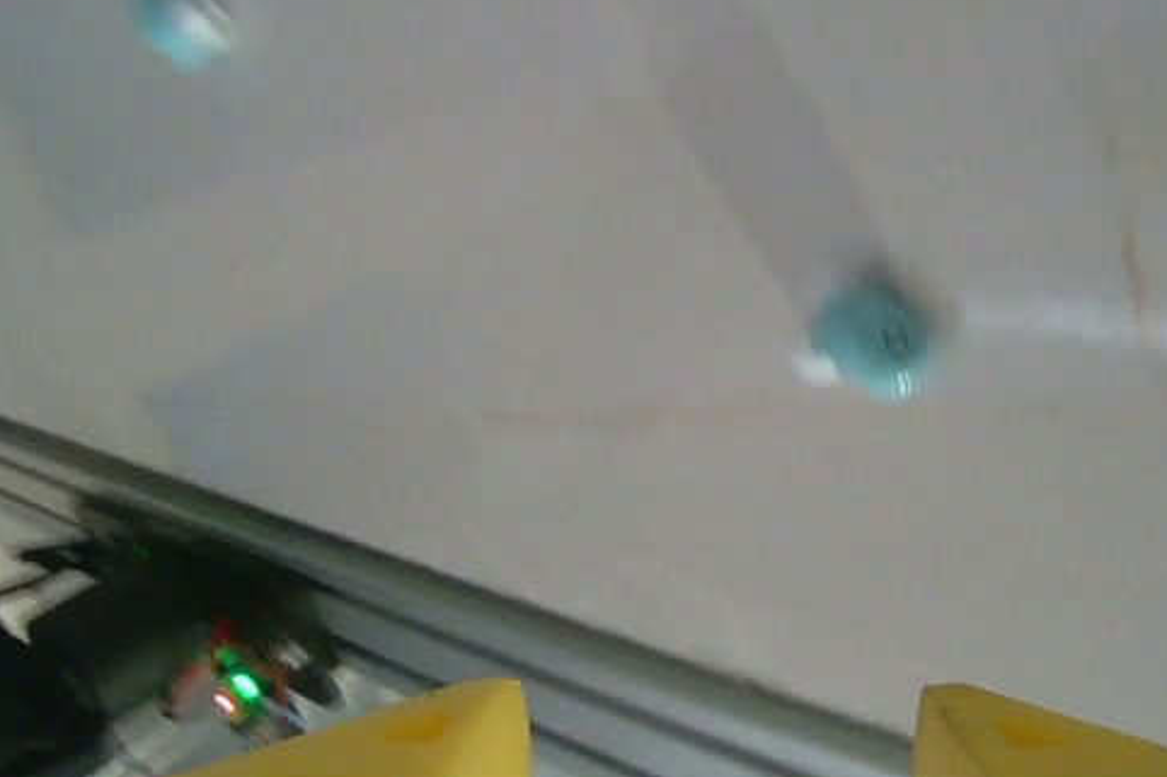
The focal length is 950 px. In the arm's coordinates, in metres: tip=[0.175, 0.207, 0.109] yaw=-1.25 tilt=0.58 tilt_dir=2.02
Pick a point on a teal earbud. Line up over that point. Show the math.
Teal earbud: at (872, 335)
Spot straight below the gripper: (1019, 356)
Error right in the picture ≈ -0.024 m
Error up in the picture ≈ 0.001 m
Picture right, in the arm's axes = (cos(yaw), sin(yaw)) = (cos(-1.25), sin(-1.25)) = (0.315, -0.949)
Picture up, in the arm's axes = (-sin(yaw), cos(yaw)) = (0.949, 0.315)
Move = error right × picture right + error up × picture up = -0.024 × (0.315, -0.949) + 0.001 × (0.949, 0.315) = (-0.007, 0.023) m
New position = tip + move = (0.175, 0.207) + (-0.007, 0.023) = (0.168, 0.230) m
Distance to move = √((-0.007)² + 0.023²) = 0.024 m
Lined up already (within 0.02 m)? 0.024 ≥ 0.02, so no
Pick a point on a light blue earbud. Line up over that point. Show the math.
Light blue earbud: at (185, 18)
Spot straight below the gripper: (1019, 356)
Error right in the picture ≈ -0.213 m
Error up in the picture ≈ 0.037 m
Picture right, in the arm's axes = (cos(yaw), sin(yaw)) = (cos(-1.25), sin(-1.25)) = (0.315, -0.949)
Picture up, in the arm's axes = (-sin(yaw), cos(yaw)) = (0.949, 0.315)
Move = error right × picture right + error up × picture up = -0.213 × (0.315, -0.949) + 0.037 × (0.949, 0.315) = (-0.032, 0.214) m
New position = tip + move = (0.175, 0.207) + (-0.032, 0.214) = (0.143, 0.421) m
Distance to move = √((-0.032)² + 0.214²) = 0.216 m
Lined up already (within 0.02 m)? 0.216 ≥ 0.02, so no
